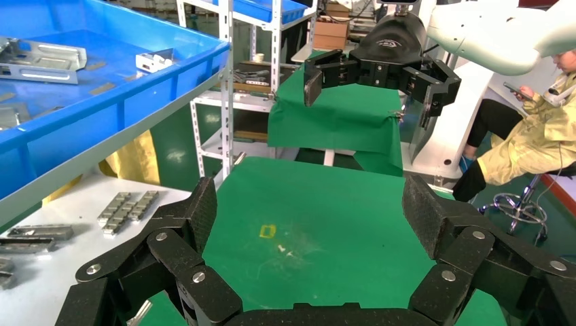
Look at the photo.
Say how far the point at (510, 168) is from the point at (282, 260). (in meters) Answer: 1.461 meters
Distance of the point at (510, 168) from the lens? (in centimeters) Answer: 145.0 centimeters
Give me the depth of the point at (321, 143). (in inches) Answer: 42.3 inches
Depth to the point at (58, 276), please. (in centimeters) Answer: 53.6 centimeters
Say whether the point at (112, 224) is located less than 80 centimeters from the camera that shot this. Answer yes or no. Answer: yes
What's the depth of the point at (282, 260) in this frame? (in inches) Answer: 20.1 inches
